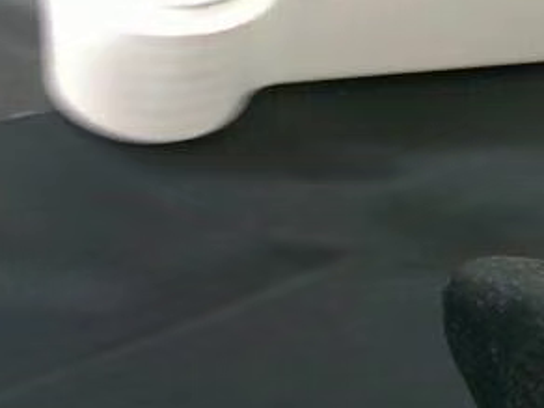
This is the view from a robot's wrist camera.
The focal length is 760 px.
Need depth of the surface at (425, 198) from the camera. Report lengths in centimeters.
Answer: It's 20.4 centimeters away.
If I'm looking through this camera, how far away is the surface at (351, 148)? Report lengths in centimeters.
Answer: Roughly 21.1 centimeters from the viewpoint.
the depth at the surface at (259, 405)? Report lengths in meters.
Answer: I'd estimate 0.149 meters.
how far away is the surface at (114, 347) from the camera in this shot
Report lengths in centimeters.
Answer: That's 15.0 centimeters.
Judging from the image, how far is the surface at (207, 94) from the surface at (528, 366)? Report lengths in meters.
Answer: Best guess: 0.114 meters.
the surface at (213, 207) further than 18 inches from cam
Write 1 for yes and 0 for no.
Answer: 0
